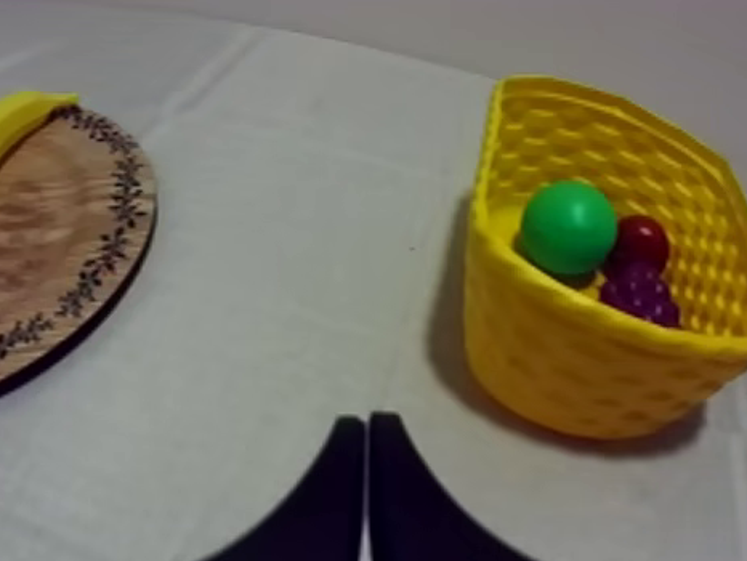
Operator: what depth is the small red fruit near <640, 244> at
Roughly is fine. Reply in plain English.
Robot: The depth of the small red fruit near <640, 244> is 0.40 metres.
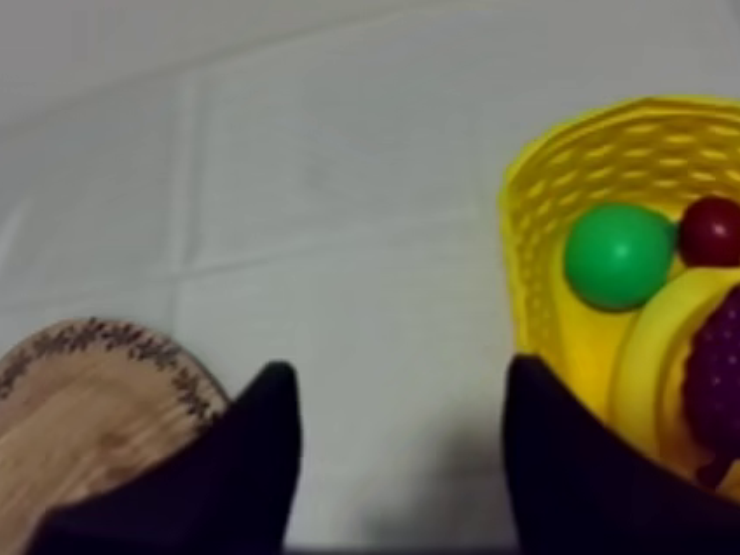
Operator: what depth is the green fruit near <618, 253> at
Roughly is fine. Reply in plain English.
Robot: The depth of the green fruit near <618, 253> is 0.37 metres.
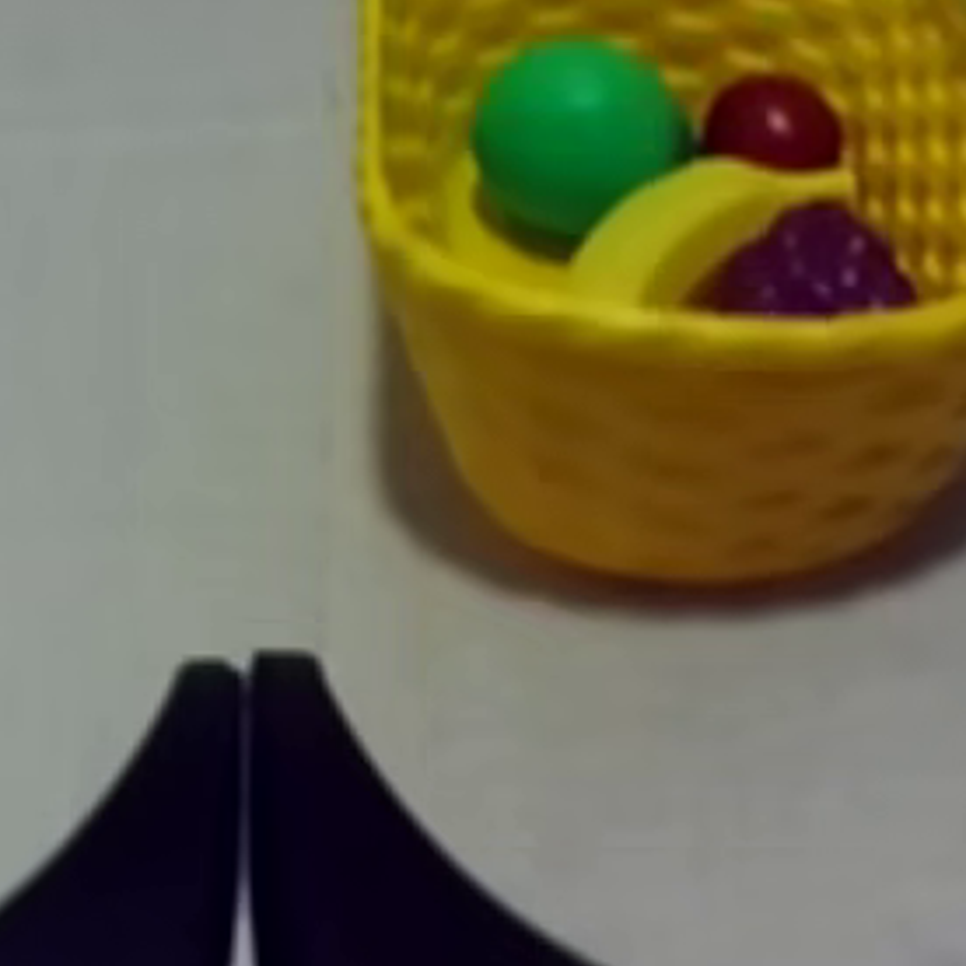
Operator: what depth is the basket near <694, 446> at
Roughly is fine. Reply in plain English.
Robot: The depth of the basket near <694, 446> is 0.28 metres.
